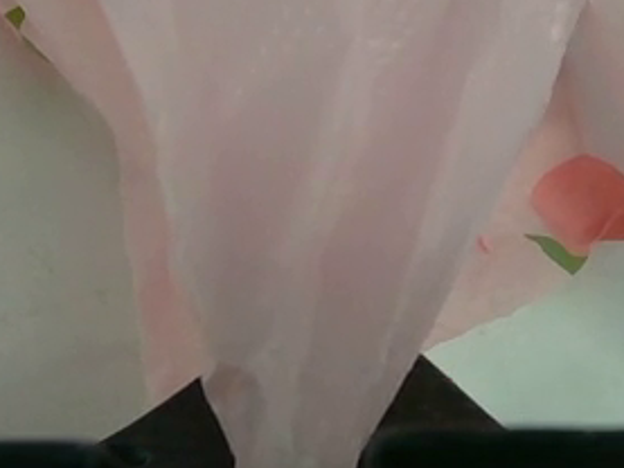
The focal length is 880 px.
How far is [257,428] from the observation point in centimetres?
8.5

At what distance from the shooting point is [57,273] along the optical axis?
0.843 ft

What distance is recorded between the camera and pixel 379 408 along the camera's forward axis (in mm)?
88

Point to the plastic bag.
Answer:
(341, 91)

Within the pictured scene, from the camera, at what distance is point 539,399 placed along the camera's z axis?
348 millimetres

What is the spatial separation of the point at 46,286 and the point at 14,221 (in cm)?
2.0

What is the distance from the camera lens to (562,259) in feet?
1.167

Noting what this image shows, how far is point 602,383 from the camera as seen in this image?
370 mm

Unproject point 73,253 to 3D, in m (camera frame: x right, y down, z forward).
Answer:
(-0.069, 0.005, 0.261)

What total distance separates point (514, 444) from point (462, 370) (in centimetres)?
30.2

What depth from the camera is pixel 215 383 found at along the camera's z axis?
9.7 centimetres

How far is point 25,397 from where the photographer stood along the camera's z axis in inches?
9.67

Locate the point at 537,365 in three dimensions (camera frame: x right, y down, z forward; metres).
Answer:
(0.091, 0.053, 0.351)

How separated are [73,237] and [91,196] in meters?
0.014
